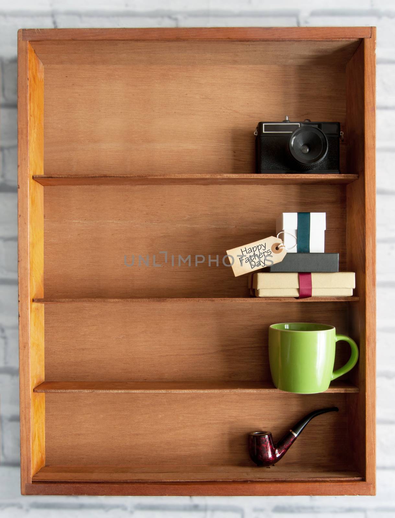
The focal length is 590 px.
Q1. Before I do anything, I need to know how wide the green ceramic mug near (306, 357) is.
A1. ~11.6 centimetres

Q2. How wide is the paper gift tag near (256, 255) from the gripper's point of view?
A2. ~3.7 centimetres

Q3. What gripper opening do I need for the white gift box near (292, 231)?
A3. ~6.7 centimetres

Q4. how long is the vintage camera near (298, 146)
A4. ~11.3 centimetres

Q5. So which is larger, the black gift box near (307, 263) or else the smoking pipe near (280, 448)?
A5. the smoking pipe

